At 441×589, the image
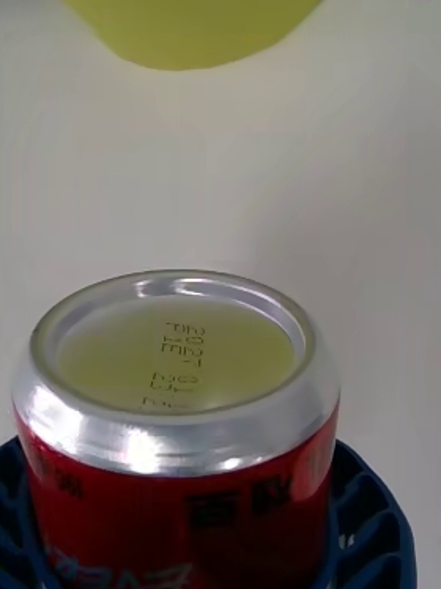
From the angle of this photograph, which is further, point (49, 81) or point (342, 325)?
point (49, 81)

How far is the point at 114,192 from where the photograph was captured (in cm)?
29.7

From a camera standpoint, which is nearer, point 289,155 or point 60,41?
point 289,155

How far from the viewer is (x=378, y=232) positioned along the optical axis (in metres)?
0.271

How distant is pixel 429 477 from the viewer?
0.252 m

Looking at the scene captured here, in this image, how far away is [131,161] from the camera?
0.298 meters

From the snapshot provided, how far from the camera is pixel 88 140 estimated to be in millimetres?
304

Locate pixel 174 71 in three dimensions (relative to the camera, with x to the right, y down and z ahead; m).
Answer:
(-0.023, -0.112, 0.302)

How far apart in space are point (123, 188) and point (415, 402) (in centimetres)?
16.1

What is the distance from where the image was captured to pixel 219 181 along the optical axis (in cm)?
28.8

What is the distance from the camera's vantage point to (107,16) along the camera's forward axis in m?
0.275

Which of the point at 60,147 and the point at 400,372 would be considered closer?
the point at 400,372

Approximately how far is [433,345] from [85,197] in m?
0.171

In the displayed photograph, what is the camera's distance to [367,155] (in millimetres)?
277

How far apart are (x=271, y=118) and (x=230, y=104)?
22 mm

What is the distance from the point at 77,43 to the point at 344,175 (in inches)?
6.23

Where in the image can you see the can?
[177,471]

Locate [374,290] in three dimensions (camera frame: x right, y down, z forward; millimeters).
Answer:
(64, -2, 268)
